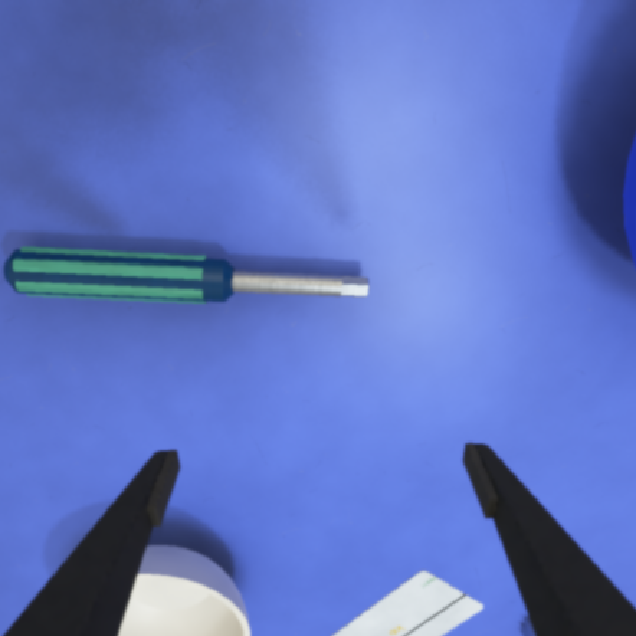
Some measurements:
Q: From the wrist cam's point of view, where is the screwdriver located at (157, 276) relative to the gripper's aim, horizontally and vertically? In m, please.
A: Left 0.055 m, up 0.022 m.
Q: How far is the bowl located at (179, 625) displaced sideways from the gripper fingers? In m, please.
A: Left 0.077 m.
Q: Check whether the card located at (403, 622) lies right of the TCP.
A: Yep.
Q: Which way in the onboard image, up or down, gets the tool pointing at the point at (89, 295)?
A: Up.
Q: Am I to the right of the point at (560, 207), meaning I should slide left?
A: Nope.
Q: Does the extended centerline of the gripper come within 0.02 m of the point at (423, 255)?
A: Nope.
Q: Report the bowl located at (179, 625)'s offset above or below the gripper's aim line in the gripper's frame. In m, please.
A: Down 0.182 m.
